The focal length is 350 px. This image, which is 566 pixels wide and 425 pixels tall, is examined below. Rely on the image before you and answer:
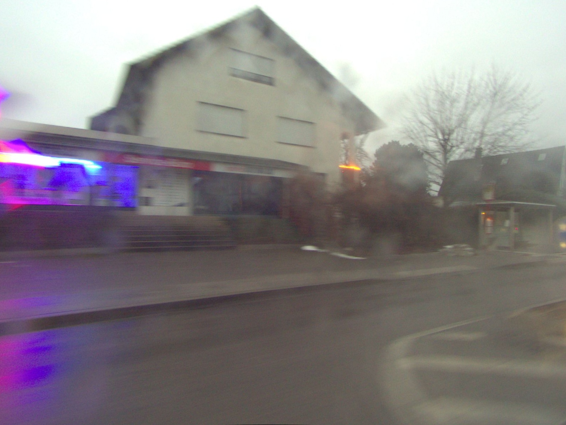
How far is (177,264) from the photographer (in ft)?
33.2

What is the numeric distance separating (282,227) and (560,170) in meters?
39.9

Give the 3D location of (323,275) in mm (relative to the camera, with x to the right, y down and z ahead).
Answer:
(1072, 1590, 9230)

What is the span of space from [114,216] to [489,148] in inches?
785

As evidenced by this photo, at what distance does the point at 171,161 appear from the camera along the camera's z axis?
46.2 feet

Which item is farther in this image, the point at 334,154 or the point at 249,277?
the point at 334,154

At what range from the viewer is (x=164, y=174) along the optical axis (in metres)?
15.1

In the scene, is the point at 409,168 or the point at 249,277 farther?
the point at 409,168

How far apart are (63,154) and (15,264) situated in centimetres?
434

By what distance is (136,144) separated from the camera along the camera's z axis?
1436 cm

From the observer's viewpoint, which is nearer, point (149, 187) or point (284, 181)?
point (149, 187)

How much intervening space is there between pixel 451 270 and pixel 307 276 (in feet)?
17.4

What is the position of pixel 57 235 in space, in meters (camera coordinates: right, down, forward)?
(-7.26, 0.71, 10.94)

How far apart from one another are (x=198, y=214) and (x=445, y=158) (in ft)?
51.2

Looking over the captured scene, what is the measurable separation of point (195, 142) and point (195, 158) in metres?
1.67

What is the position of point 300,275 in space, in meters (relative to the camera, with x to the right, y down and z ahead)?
(0.45, 1.56, 8.99)

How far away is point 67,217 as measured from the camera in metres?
11.6

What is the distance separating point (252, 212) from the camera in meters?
17.4

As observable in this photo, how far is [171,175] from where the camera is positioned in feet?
50.2

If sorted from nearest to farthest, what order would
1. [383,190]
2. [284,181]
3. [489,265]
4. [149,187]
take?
1. [489,265]
2. [149,187]
3. [383,190]
4. [284,181]

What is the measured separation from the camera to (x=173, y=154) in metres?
14.0

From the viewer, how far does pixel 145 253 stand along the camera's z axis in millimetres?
11534

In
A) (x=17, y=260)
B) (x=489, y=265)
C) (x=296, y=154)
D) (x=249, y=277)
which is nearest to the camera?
(x=249, y=277)
